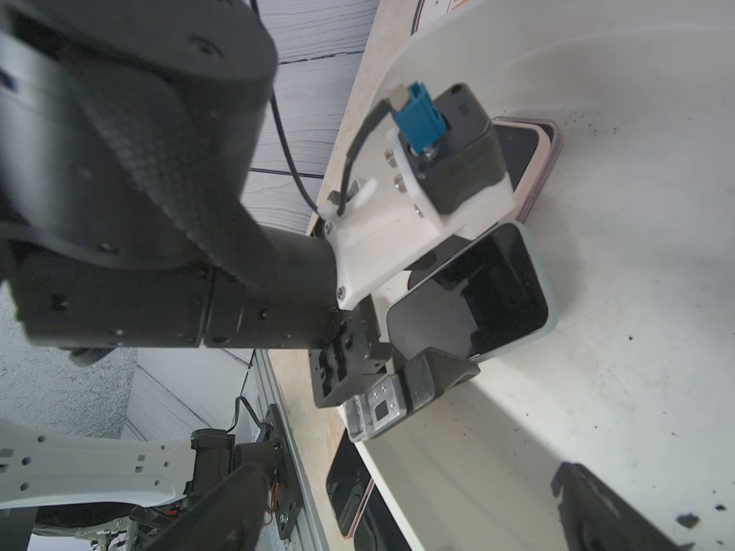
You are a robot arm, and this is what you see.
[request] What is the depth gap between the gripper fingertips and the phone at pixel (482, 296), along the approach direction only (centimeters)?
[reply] 13.0 cm
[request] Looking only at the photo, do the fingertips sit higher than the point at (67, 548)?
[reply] Yes
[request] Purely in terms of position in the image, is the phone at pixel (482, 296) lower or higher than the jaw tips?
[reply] Higher
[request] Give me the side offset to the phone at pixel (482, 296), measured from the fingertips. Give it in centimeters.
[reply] Right: 4.8 cm
